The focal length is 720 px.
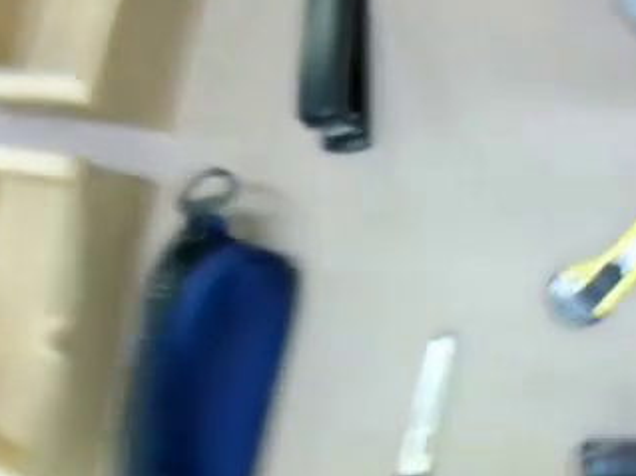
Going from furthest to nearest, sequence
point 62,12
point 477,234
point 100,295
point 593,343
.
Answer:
point 62,12 > point 100,295 > point 477,234 > point 593,343

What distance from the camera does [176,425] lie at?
42.4 centimetres

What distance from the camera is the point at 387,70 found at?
476 mm

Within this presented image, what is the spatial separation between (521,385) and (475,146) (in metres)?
0.15

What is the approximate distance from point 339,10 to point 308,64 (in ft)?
0.14

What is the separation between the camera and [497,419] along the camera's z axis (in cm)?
41.3

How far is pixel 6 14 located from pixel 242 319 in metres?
0.37

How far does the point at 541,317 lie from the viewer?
41.1cm

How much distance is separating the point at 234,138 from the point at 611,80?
26.0 cm

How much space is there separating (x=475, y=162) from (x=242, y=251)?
15.3cm

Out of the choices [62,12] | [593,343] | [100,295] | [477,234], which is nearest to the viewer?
[593,343]

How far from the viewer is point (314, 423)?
0.47 metres

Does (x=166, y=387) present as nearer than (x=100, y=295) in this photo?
Yes

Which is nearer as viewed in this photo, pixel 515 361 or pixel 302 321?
pixel 515 361

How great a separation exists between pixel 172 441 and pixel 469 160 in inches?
9.87

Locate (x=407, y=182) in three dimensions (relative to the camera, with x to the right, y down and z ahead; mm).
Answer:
(56, -36, 459)

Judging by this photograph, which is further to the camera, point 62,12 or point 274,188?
point 62,12

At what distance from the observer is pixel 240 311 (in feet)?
1.45

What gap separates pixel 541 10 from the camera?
43.7 centimetres

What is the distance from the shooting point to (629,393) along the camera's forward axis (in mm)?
382

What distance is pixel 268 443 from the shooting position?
477mm

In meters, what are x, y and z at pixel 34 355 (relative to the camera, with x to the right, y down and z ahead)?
(-0.241, 0.093, 0.580)

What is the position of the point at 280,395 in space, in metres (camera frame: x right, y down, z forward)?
(-0.026, 0.105, 0.478)
